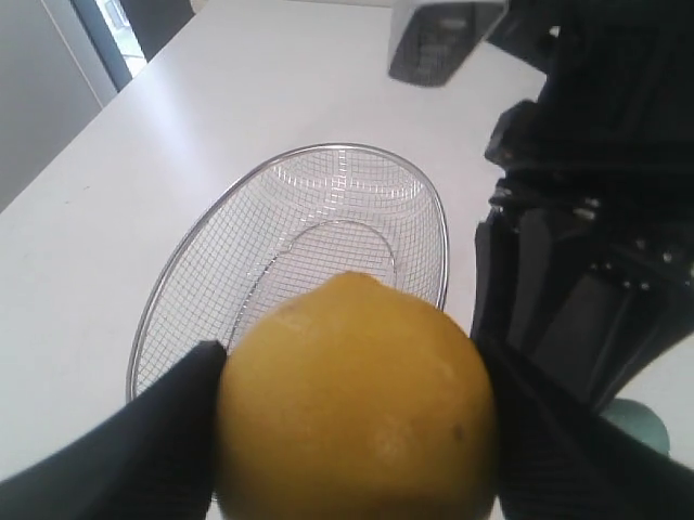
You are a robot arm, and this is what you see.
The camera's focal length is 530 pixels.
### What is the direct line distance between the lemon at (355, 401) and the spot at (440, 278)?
297 mm

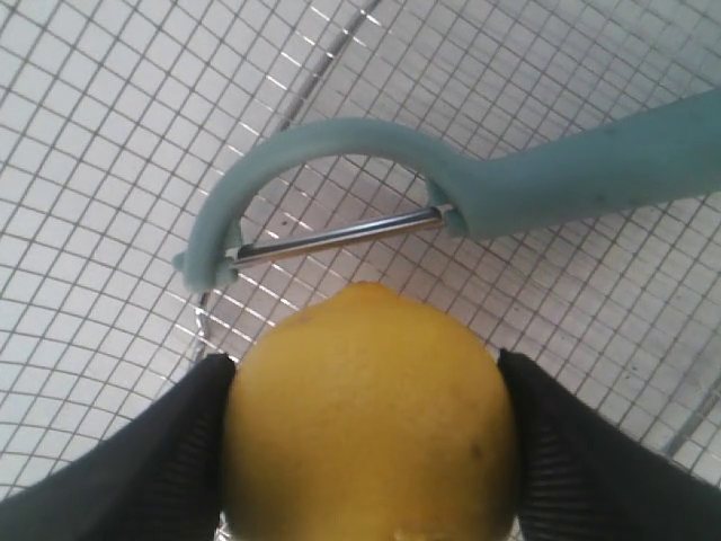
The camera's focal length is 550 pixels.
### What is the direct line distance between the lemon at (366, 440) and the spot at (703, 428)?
102 mm

